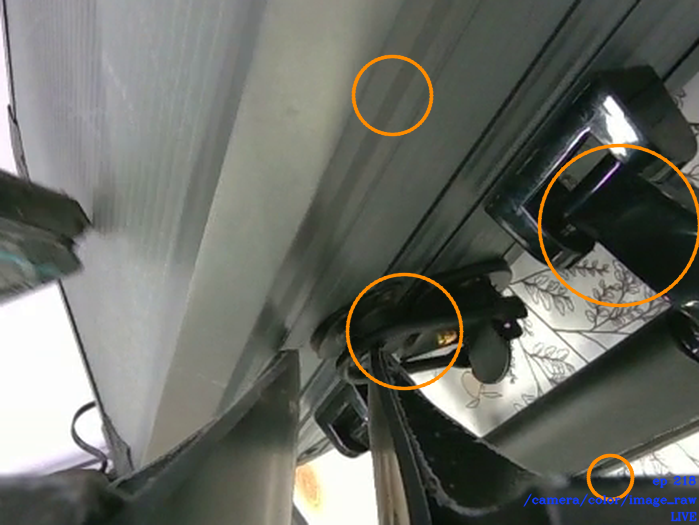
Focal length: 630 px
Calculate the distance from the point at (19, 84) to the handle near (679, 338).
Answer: 26.4 cm
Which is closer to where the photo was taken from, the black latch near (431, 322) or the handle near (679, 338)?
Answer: the handle
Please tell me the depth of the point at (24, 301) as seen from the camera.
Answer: 64.7 cm
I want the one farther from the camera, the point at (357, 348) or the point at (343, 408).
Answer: the point at (343, 408)
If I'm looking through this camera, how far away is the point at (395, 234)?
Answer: 12.5 cm
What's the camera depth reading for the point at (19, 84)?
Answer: 26.4 cm
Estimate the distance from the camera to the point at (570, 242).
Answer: 12.2 cm
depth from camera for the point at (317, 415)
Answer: 21.4 cm
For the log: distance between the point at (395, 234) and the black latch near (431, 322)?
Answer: 3.2 cm
